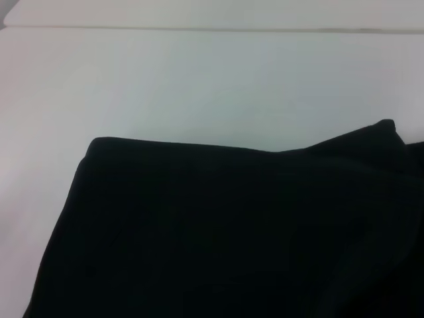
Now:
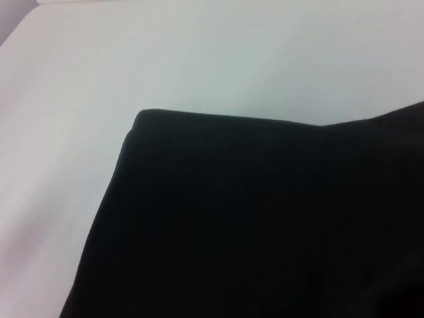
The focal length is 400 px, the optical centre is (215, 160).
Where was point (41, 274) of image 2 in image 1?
out of view
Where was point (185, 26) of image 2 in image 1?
[144, 55]
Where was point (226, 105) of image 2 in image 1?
[177, 133]
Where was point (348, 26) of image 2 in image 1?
[289, 65]
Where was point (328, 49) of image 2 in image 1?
[270, 85]
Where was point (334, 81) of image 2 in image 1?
[274, 115]
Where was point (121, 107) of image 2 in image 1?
[79, 131]
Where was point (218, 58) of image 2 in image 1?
[173, 88]
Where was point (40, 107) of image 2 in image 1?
[0, 128]
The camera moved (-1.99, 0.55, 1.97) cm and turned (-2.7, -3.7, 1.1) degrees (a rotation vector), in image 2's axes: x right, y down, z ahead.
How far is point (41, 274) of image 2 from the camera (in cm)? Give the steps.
In image 1: out of view, so can't triangulate
Depth by eye: about 32.2 cm
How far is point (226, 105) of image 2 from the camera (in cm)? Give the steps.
In image 1: (177, 133)
Lens distortion: small
Without the rotation = (177, 133) rotated by (2.7, 3.7, -1.1) degrees = (202, 115)
Parallax in x = 202 - 226 = -24 px
Pixels from centre = 202 - 215 = -13 px
Depth = (focal length * move right - pixels from centre * move ahead) / parallax = (400 * (-1.99) - (-13) * 1.97) / (-24) = (-796 - (-25.61)) / (-24) = -770.39 / (-24) = 32.1 cm
